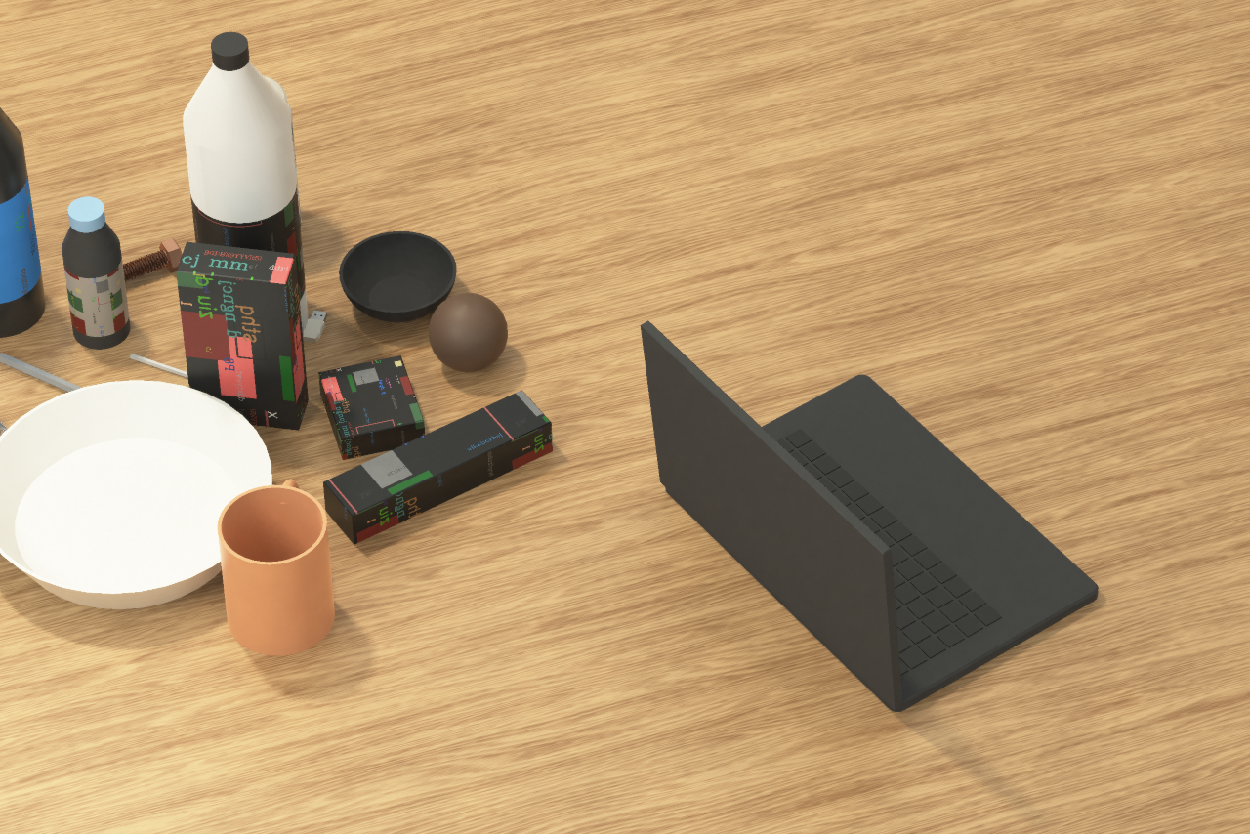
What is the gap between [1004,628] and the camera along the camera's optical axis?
12.560 feet

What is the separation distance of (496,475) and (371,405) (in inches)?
4.79

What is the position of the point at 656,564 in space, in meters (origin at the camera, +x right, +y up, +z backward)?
(0.026, -0.120, -3.899)

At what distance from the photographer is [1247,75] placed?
169.57 inches

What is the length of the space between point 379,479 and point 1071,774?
2.032 ft

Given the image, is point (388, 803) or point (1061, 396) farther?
point (1061, 396)

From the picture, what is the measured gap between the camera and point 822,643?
383.2cm

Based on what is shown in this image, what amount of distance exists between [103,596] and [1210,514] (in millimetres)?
899

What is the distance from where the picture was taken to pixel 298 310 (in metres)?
3.954

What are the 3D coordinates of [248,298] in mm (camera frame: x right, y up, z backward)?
(-305, 96, -3911)

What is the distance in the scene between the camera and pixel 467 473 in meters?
3.944

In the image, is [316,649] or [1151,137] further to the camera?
[1151,137]

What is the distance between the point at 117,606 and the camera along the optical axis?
3.866m

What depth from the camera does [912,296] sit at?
4114 mm

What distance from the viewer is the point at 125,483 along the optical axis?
13.016 ft

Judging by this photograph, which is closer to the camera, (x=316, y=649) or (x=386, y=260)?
(x=316, y=649)

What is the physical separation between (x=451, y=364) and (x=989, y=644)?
532 millimetres
